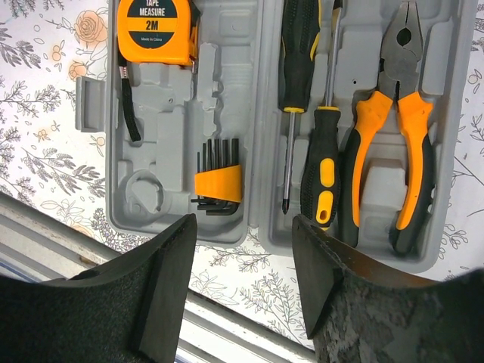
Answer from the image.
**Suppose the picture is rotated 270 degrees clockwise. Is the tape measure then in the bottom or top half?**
Bottom.

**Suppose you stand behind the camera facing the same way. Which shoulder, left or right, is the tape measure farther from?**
Right.

